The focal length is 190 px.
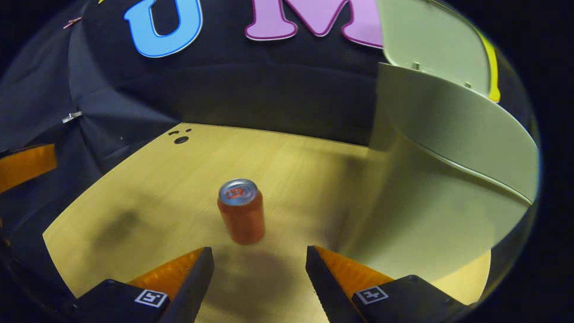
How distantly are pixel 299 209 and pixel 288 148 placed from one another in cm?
23.1

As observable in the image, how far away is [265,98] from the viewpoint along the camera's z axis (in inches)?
19.21

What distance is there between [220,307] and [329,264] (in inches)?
7.58

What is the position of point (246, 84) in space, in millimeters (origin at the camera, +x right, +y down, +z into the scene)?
(-98, -233, 457)

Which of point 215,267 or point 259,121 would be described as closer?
point 215,267

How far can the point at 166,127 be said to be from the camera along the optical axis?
2.221 ft

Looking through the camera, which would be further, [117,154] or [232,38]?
[117,154]

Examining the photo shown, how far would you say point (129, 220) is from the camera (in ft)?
0.946

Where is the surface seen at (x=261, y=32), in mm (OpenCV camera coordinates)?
(-39, -320, 323)

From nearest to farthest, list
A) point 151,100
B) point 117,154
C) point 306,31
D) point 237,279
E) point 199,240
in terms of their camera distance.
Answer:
point 237,279 < point 199,240 < point 306,31 < point 151,100 < point 117,154

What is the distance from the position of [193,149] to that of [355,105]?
0.479 m

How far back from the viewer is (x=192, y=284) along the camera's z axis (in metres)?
0.077

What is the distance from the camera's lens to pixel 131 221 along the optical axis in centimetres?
28.7

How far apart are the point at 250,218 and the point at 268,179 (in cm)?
18.4

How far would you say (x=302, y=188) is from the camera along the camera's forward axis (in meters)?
0.391

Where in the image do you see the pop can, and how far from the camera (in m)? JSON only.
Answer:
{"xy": [241, 211], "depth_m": 0.218}

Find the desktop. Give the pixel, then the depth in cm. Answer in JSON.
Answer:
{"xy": [144, 207], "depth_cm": 32.5}

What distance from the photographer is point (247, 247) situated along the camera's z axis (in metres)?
0.267

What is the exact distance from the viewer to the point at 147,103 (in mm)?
573
